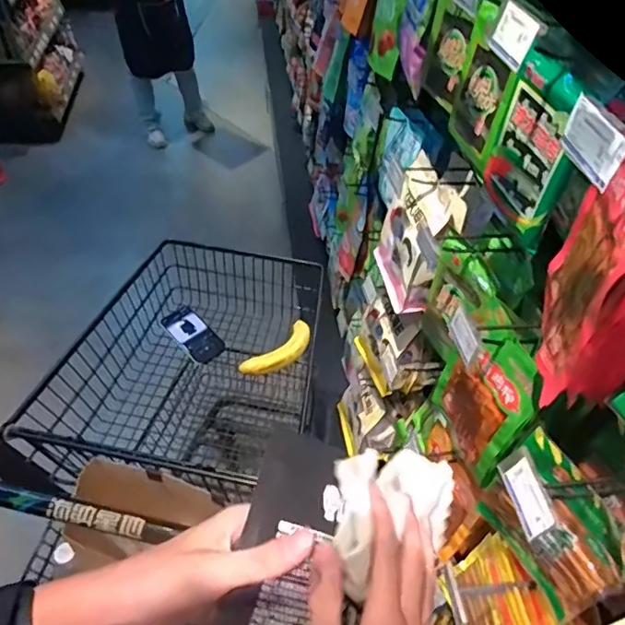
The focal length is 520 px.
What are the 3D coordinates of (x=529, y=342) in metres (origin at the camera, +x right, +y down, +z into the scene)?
(0.280, 0.039, 0.669)

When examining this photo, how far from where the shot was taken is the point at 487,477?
742mm

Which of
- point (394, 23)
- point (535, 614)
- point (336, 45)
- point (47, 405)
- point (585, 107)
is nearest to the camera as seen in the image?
point (585, 107)

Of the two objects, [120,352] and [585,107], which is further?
[120,352]

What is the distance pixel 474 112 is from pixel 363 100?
1.987 ft

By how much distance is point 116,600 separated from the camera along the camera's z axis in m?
0.314

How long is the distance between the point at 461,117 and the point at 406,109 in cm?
37.5

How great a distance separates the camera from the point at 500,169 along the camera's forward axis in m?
0.644

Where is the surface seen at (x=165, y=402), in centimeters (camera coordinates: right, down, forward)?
(-30.6, 18.7, 107.8)

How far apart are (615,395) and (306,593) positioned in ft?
1.186

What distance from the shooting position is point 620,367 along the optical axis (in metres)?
0.517

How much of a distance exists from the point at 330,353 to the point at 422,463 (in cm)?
119.2

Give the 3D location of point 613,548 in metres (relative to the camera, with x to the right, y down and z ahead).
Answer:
(0.309, 0.242, 0.532)

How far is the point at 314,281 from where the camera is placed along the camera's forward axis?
1.153m

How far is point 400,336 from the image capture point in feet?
3.702

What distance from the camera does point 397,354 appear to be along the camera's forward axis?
111.7 cm

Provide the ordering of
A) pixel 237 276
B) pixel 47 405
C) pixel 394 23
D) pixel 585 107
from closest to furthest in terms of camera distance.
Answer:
pixel 585 107 < pixel 47 405 < pixel 394 23 < pixel 237 276

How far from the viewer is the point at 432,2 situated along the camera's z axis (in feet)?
2.693

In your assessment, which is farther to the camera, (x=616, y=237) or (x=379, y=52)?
(x=379, y=52)

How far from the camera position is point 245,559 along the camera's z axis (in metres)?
0.312

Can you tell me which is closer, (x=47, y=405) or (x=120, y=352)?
(x=47, y=405)

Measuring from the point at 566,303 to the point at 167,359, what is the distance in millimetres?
830

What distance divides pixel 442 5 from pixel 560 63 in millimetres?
354
